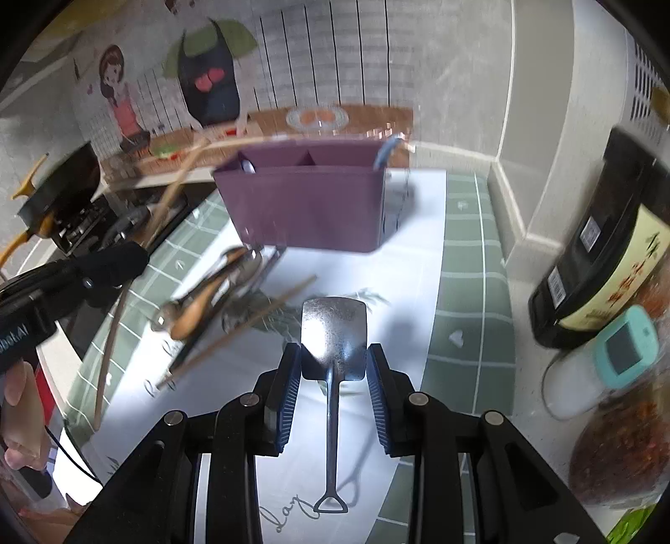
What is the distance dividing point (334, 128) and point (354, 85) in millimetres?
90

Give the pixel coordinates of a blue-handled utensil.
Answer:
[383,153]

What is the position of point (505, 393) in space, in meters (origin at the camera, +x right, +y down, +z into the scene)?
(0.141, 0.089, 0.163)

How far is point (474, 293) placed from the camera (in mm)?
229

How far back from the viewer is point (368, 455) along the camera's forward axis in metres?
0.161

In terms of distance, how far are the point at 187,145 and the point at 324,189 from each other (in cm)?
51.8

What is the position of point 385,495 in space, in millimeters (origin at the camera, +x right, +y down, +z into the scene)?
(37, 153, 137)

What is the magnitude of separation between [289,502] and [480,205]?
1.281 ft

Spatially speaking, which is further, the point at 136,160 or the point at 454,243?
the point at 136,160

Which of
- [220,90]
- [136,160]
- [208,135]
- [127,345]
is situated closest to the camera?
[127,345]

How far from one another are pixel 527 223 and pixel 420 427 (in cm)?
25.6

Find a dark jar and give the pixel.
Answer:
(603, 268)

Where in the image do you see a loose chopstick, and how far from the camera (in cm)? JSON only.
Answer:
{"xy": [278, 302], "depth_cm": 26.1}

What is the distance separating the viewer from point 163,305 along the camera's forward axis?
262 millimetres

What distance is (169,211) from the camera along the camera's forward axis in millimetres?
394

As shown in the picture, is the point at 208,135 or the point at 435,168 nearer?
the point at 435,168

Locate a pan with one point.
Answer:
(63,188)

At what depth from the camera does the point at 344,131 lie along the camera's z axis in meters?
0.386

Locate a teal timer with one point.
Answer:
(624,347)

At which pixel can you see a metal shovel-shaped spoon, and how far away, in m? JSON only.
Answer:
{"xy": [334, 331], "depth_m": 0.126}

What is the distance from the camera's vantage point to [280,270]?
11.32 inches

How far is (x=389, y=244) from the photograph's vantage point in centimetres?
29.5

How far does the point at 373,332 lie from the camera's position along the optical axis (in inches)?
9.02
